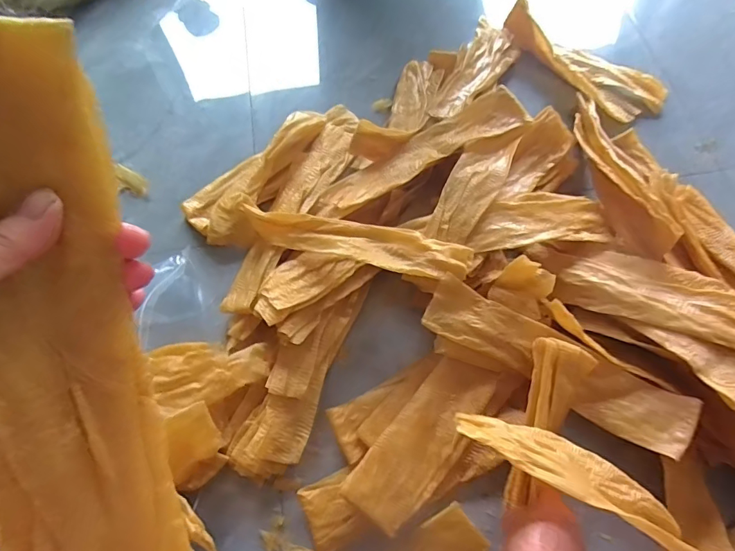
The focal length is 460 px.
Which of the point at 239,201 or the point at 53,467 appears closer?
the point at 53,467

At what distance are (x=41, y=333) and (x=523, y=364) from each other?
534mm

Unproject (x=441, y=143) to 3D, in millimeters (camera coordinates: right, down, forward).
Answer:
(113, -201, 699)

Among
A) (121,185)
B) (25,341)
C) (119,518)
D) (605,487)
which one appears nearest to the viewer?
(25,341)

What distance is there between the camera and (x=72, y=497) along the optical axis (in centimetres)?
22.6

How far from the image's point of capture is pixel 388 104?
0.844 meters

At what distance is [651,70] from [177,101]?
0.918 metres

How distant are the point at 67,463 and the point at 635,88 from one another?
0.988 metres

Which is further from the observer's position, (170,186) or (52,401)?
(170,186)

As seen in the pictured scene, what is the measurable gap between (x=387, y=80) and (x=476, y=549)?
0.797 metres

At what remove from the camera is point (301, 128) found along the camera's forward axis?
768 mm

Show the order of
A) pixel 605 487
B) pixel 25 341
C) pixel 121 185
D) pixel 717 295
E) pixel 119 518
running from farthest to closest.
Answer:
pixel 121 185 > pixel 717 295 > pixel 605 487 > pixel 119 518 > pixel 25 341

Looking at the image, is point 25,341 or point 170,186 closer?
point 25,341

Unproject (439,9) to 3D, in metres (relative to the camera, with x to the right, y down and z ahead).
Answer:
(0.162, -0.594, 1.028)

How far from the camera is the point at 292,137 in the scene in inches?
29.83

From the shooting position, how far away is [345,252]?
24.50 inches

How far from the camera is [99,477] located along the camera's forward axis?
0.759 feet

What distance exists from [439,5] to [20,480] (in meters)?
1.134

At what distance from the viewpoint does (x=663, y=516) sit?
19.03 inches

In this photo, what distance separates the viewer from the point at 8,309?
0.643ft

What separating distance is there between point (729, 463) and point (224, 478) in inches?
25.63

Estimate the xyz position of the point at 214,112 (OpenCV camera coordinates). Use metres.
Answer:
(-0.284, -0.304, 0.855)

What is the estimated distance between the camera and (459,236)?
63.9 cm
